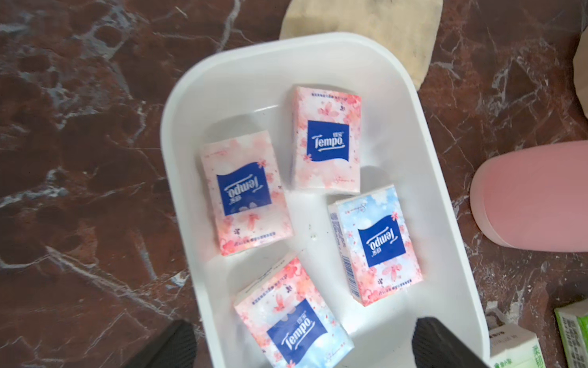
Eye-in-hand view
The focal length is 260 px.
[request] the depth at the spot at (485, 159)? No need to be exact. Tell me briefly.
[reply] Looks like 26 cm.
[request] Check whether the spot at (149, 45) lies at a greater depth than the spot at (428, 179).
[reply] Yes.
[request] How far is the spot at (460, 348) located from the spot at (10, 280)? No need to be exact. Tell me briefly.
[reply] ~27 cm
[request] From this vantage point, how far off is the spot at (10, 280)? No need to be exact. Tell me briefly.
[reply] I'd estimate 19 cm.
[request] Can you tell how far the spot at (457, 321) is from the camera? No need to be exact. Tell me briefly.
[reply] Maybe 19 cm.
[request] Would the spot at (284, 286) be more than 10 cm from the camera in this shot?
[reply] Yes.
